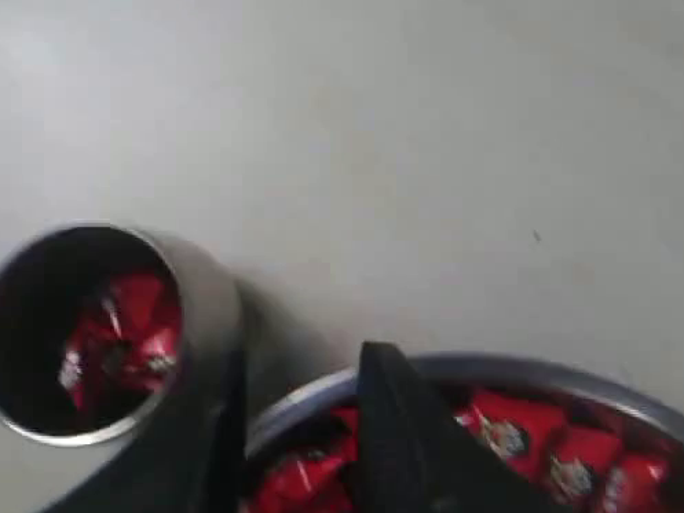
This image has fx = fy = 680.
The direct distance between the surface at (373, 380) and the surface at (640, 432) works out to 15.0 centimeters.
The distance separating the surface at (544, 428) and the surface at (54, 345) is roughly 16.1 centimeters.
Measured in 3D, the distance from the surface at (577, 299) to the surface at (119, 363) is 16.3 centimeters.
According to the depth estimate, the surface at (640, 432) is 22.1 centimeters from the camera.
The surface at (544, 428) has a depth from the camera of 22.4 centimeters.
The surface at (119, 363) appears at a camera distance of 22.4 centimeters.
